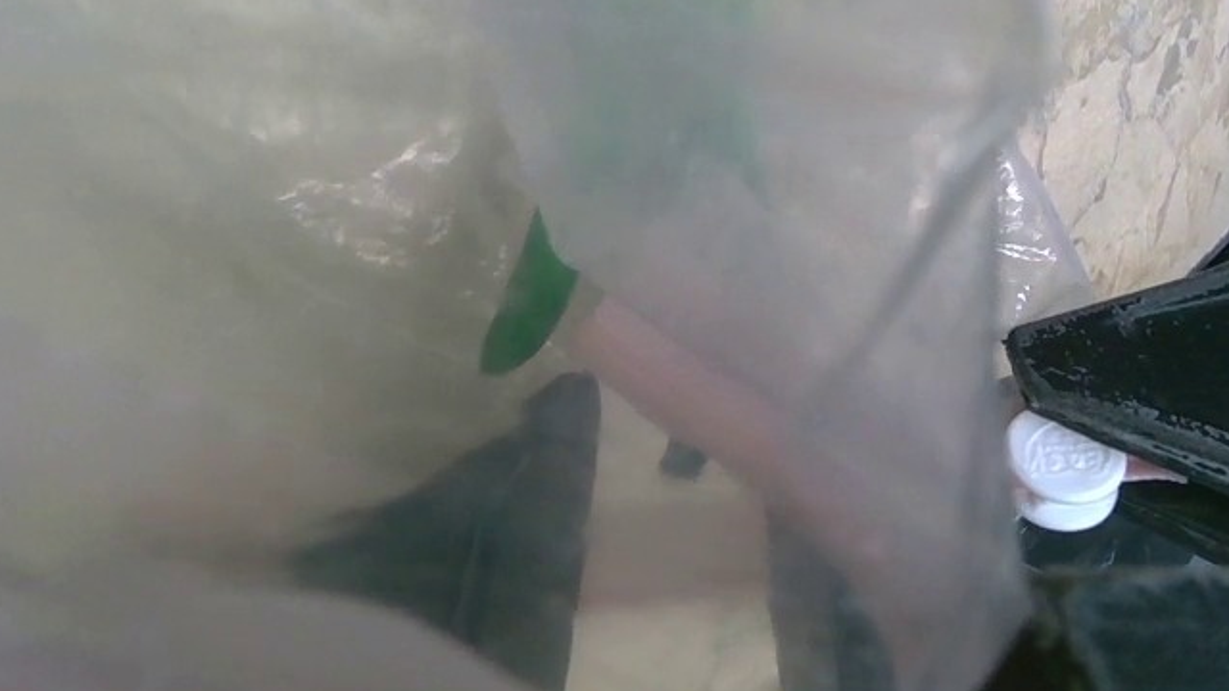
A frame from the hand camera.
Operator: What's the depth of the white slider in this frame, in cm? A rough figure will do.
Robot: 11
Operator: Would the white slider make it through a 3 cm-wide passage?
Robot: yes
